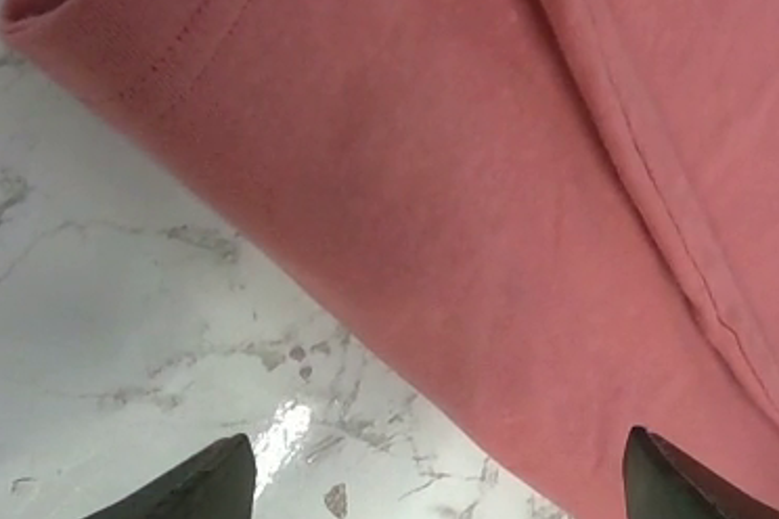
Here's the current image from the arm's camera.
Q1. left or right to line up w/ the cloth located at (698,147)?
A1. Right.

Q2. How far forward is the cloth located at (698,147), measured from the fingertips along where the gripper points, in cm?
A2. Approx. 13.1cm.

